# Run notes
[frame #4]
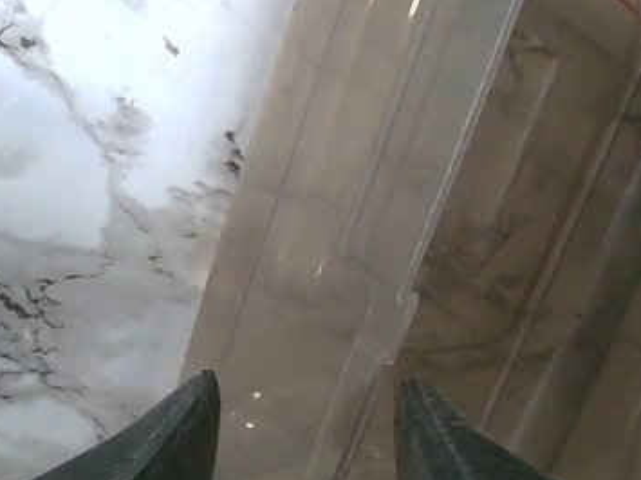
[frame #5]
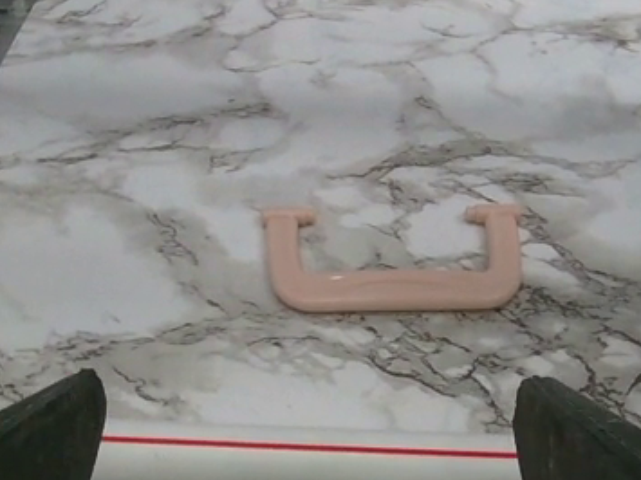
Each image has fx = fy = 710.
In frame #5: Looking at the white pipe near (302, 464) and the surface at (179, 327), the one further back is the surface at (179, 327).
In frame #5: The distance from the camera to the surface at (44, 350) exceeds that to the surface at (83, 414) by 15.9 cm.
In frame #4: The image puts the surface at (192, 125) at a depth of 22.9 cm.
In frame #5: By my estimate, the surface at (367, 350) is 29.2 cm from the camera.
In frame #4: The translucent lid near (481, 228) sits 30.9 cm from the camera.
